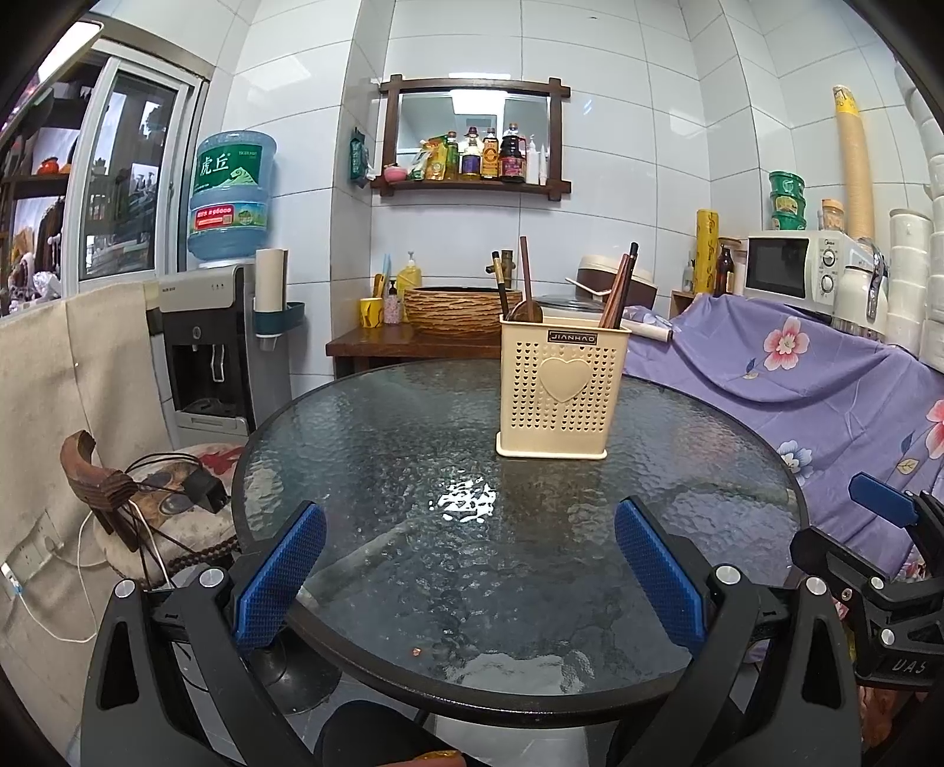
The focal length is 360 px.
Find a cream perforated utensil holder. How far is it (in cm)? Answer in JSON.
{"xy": [561, 369], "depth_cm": 37.5}
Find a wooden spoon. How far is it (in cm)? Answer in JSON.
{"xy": [529, 310], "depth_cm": 39.7}
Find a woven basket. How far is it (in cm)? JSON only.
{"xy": [434, 310], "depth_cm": 101.9}
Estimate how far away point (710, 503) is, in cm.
31.9
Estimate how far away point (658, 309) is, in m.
1.399
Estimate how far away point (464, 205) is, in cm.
128.7
